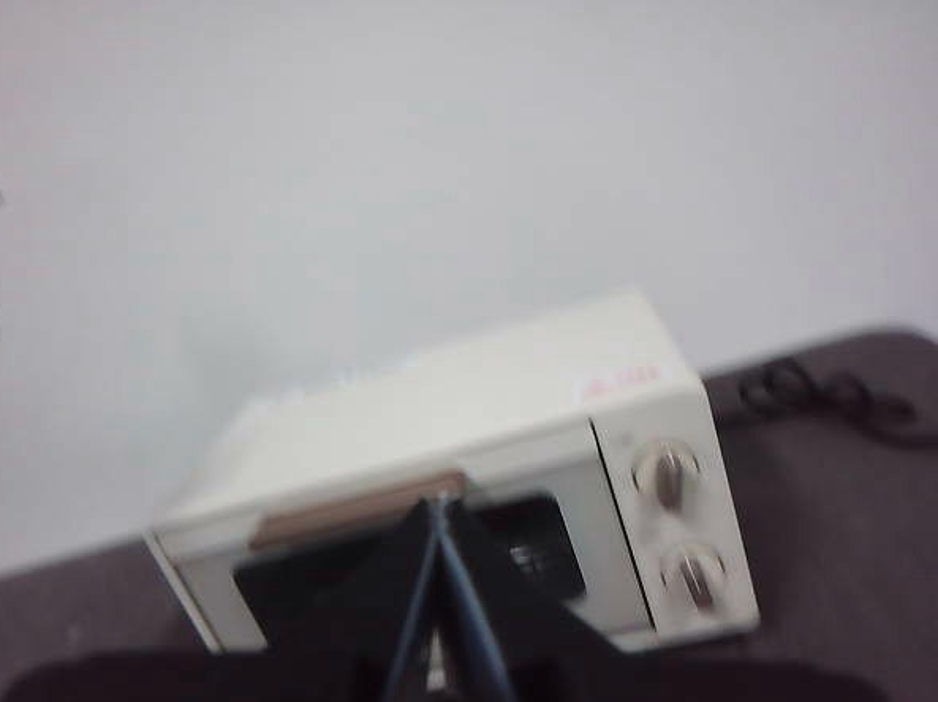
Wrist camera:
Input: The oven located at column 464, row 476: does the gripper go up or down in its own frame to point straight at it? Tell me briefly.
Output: The gripper should go down.
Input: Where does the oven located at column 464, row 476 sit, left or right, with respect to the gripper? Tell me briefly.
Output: Right!
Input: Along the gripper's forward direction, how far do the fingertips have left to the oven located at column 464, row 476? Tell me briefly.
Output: Estimated 0.254 m.
